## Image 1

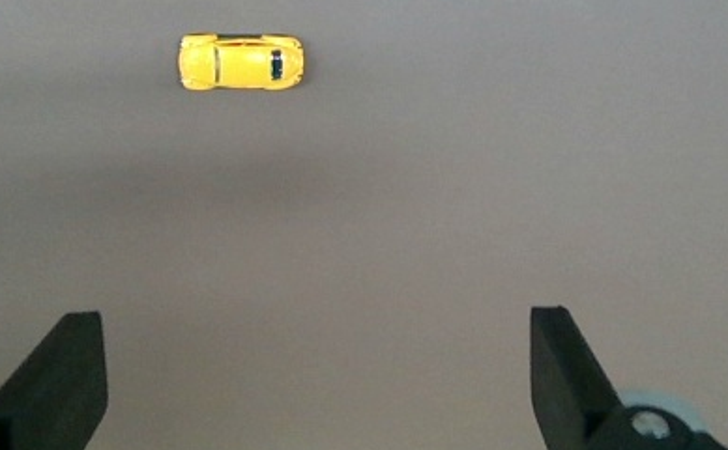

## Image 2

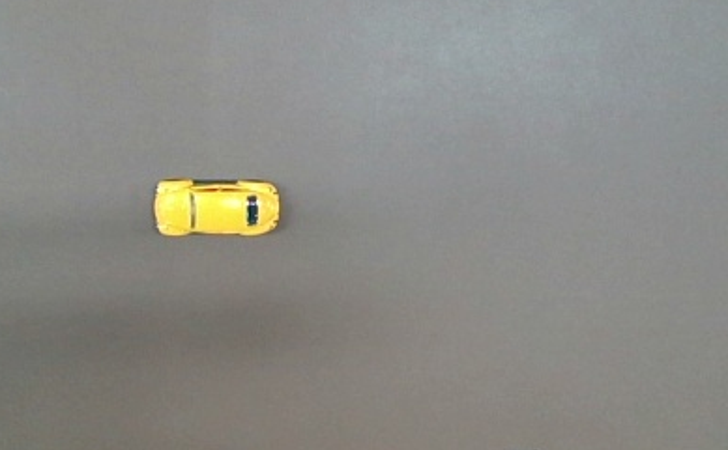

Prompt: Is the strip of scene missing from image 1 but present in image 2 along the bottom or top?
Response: top

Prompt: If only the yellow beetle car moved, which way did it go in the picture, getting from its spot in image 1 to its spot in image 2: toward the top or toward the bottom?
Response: toward the bottom

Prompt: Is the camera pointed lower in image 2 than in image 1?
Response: no

